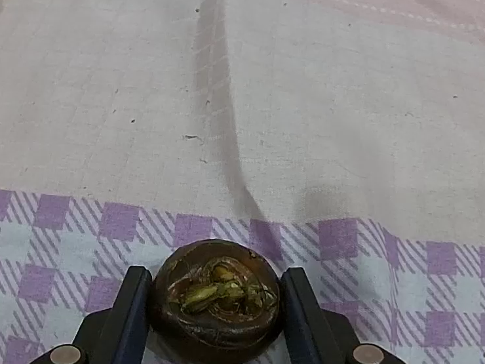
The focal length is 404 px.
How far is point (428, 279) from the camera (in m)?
0.13
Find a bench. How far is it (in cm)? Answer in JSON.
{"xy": [349, 92], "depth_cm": 16.0}
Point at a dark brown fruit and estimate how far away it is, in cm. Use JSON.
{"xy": [214, 312], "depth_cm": 10.3}
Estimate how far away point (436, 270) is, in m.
0.13
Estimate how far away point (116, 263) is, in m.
0.13
